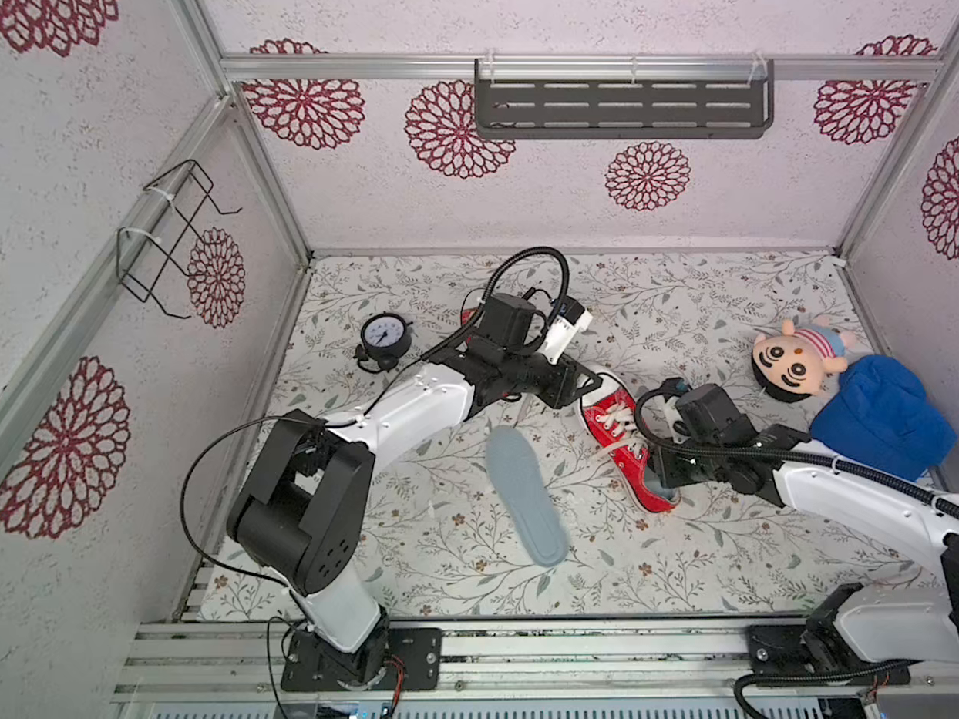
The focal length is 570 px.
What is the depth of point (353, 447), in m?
0.482
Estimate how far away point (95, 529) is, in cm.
71.2
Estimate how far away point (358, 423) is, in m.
0.518
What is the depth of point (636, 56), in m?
0.943
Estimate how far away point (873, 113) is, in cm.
104.1
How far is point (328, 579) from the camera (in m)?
0.488
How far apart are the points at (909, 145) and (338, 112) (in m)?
1.035
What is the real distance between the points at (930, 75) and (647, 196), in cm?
51.6
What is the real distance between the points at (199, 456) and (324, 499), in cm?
10.3
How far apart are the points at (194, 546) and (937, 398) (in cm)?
111.2
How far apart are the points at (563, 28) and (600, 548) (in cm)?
80.5
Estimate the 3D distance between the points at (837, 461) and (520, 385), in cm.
37.9
